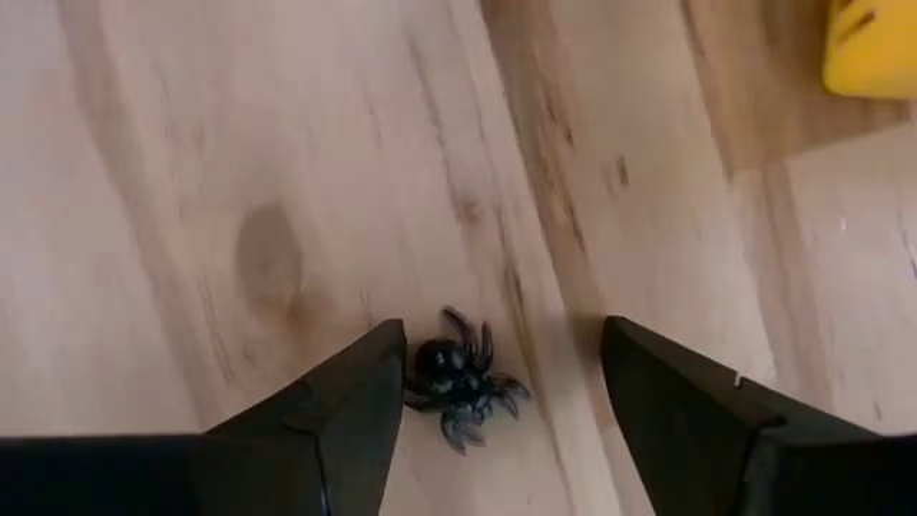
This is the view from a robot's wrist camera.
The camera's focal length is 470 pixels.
### Looking at this photo, what's the depth of the tiny black plastic spider @ column 459, row 379?
a: 2 inches
b: 4 inches
b: 4 inches

### Please say if the tiny black plastic spider @ column 459, row 379 is on the left or right of the tool.
a: right
b: left
b: left

